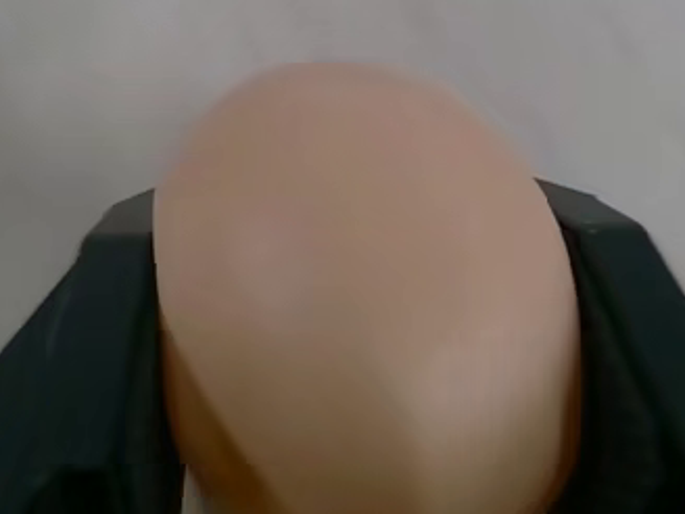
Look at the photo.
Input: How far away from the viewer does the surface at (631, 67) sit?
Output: Estimated at 0.149 m.
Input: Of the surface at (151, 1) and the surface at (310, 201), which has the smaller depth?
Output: Looks like the surface at (310, 201).
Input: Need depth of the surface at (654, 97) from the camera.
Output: Approximately 0.145 m.
